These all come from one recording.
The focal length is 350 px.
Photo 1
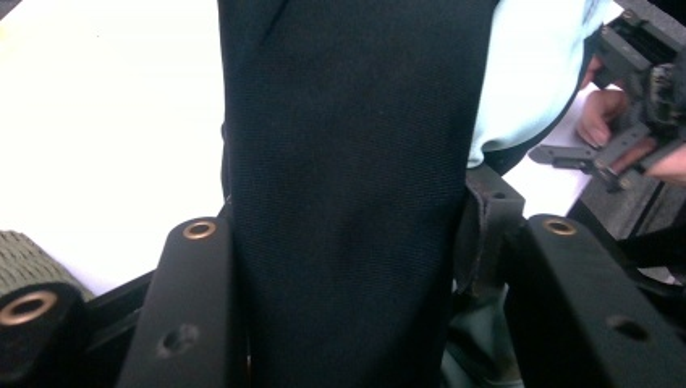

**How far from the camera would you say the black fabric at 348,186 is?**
Around 78 mm

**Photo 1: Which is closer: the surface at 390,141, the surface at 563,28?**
The surface at 390,141

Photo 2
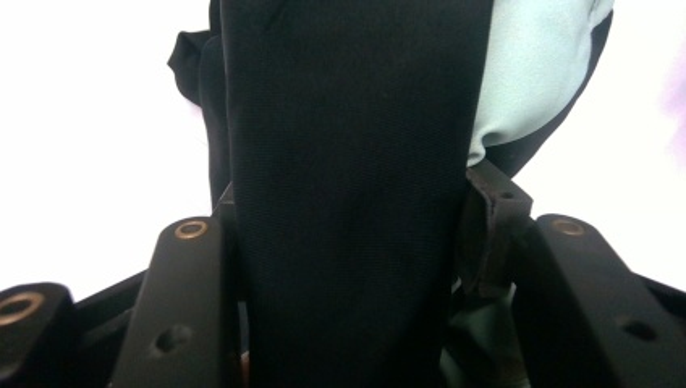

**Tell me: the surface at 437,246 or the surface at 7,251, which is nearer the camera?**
The surface at 437,246

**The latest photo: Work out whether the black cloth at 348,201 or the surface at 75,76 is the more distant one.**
The surface at 75,76

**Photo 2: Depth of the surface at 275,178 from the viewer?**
Around 76 mm

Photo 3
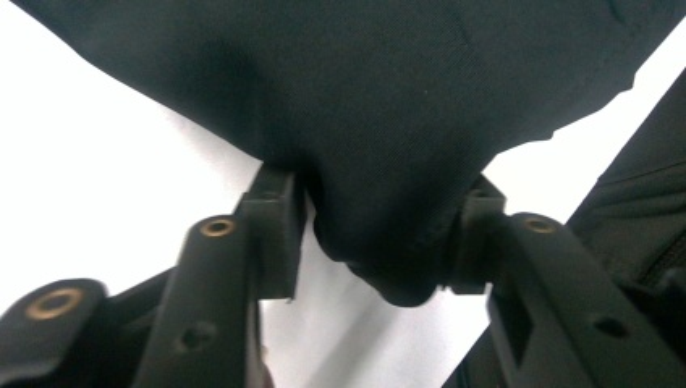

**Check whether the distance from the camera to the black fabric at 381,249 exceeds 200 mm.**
No

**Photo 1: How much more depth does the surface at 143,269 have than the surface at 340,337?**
Around 250 mm

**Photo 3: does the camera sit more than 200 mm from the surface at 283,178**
No

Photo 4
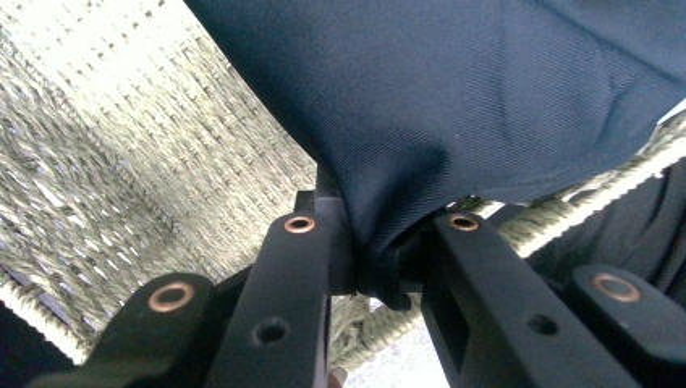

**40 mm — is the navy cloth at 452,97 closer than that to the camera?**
No

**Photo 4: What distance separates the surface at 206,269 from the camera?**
Around 239 mm

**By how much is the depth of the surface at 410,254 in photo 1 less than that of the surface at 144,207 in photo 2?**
111 mm

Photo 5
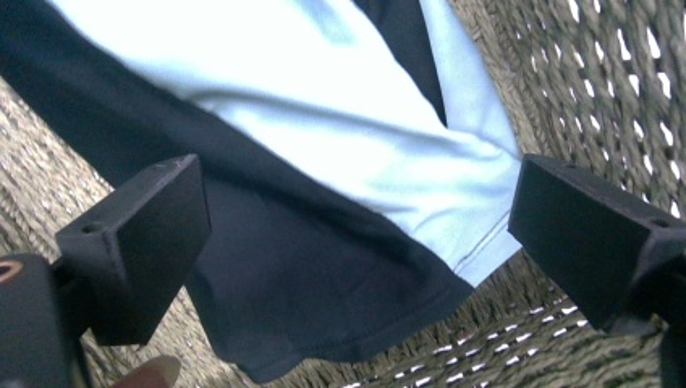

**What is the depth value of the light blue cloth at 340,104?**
Around 159 mm

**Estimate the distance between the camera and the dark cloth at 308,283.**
Around 187 mm

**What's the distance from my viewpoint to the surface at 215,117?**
Around 162 mm

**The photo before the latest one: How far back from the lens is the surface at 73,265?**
Around 149 mm

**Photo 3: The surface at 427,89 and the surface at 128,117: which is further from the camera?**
The surface at 128,117

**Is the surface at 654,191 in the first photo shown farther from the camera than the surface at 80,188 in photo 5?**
Yes

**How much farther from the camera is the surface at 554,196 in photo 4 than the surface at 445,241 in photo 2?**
36 mm

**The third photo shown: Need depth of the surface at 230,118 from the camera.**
Around 89 mm

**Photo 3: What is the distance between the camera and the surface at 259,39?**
Around 82 mm

